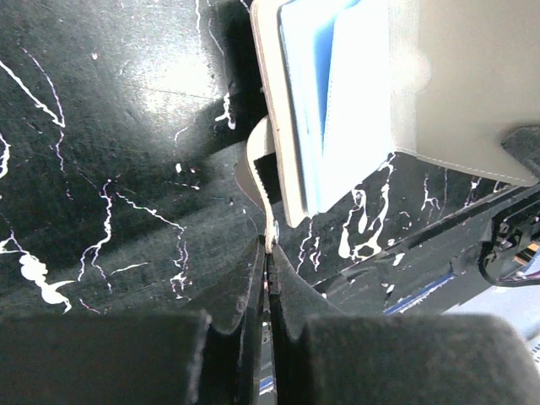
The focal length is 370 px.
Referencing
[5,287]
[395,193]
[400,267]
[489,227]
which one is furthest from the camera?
[489,227]

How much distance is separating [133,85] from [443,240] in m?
0.279

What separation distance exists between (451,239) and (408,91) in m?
0.191

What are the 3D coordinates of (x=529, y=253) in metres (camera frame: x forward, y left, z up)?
(0.428, -0.308, -0.061)

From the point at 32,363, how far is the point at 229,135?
0.139 m

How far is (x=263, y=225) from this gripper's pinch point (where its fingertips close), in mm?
49

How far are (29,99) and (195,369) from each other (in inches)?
4.87

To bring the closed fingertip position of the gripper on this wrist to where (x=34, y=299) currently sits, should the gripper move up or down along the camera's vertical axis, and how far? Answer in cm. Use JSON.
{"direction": "down", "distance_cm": 2.2}

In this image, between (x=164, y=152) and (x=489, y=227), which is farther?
(x=489, y=227)

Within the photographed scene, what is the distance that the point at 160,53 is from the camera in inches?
5.23

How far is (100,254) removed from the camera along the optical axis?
0.516 feet

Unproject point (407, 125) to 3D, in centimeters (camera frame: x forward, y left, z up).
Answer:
(19.0, -7.1, 4.0)

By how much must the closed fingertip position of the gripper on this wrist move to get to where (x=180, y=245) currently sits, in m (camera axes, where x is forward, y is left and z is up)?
(0.027, 0.041, -0.001)

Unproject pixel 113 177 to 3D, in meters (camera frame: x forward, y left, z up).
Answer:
(0.145, 0.062, 0.010)

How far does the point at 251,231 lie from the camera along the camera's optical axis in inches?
7.69

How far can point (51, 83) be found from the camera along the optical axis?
120 mm

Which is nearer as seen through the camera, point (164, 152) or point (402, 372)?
point (402, 372)

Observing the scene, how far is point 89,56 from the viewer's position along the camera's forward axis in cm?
12.2

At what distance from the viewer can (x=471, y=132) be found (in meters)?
0.171

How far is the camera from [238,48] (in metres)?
0.146

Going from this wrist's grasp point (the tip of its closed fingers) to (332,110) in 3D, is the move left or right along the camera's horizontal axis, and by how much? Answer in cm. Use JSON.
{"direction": "right", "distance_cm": 2.9}

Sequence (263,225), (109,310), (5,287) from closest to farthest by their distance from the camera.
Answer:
(5,287) → (109,310) → (263,225)

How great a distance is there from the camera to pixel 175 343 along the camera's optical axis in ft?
0.105

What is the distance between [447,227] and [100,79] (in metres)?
0.283

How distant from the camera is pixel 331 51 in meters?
0.144

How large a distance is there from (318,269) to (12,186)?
0.573 feet

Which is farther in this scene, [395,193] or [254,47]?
[395,193]
